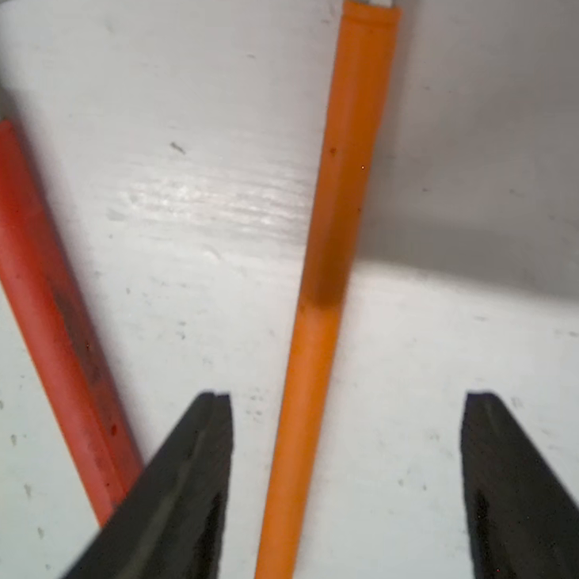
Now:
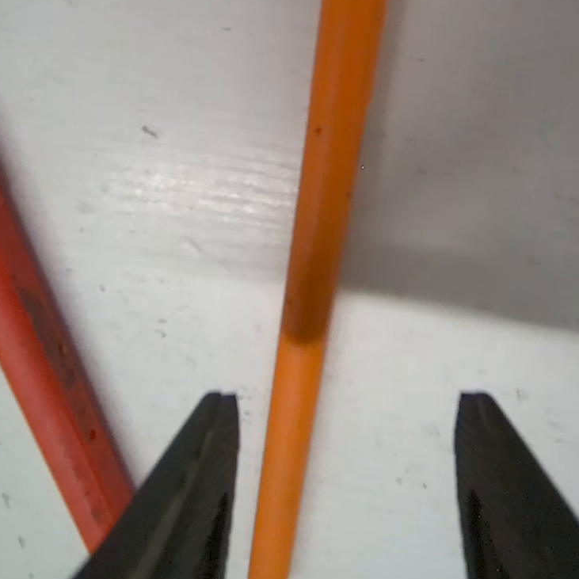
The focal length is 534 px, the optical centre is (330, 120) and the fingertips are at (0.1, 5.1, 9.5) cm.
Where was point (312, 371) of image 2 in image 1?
[321, 373]
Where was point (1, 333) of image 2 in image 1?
[35, 330]
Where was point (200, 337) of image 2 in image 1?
[217, 340]
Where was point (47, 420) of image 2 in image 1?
[73, 413]
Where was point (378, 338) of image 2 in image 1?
[384, 345]
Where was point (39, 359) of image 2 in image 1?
[68, 355]
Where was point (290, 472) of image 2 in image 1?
[298, 470]
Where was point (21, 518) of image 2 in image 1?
[42, 509]
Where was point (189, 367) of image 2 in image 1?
[206, 368]
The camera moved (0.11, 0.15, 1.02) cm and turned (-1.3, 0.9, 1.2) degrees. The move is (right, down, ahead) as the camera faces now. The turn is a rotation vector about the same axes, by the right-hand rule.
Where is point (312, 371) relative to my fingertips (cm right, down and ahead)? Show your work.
In image 1: (321, 373)
Lens distortion: small, but non-square pixels can throw off triangulation
Estimated depth ≈ 12.0 cm
Right of the camera ≈ -0.4 cm
Down from the camera ≈ 5.3 cm
Offset = (right, down, depth) − fingertips = (-0.4, 5.3, 12.0) − (0.1, 5.1, 9.5) = (-0.5, 0.2, 2.5) cm
Between the fingers? no
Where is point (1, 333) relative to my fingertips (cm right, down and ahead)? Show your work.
In image 1: (35, 330)
Lens distortion: small
Corrected for the turn = (35, 330) rotated by (1.3, -0.9, -1.2) degrees = (31, 324)
Disparity in x = 31 − 1 = 30 px
Pixels from centre = 31 − 330 = -299 px
Depth = (focal length × move right − pixels from centre × move ahead) ÷ disparity = (534 × 0.11 − (-299) × 1.02) ÷ 30 = (58.74 − (-304.98)) ÷ 30 = 363.72 ÷ 30 = 12.1 cm
Right of the camera ≈ -7.5 cm
Down from the camera ≈ 4.5 cm
Offset = (right, down, depth) − fingertips = (-7.5, 4.5, 12.1) − (0.1, 5.1, 9.5) = (-7.6, -0.6, 2.6) cm
Between the fingers? no
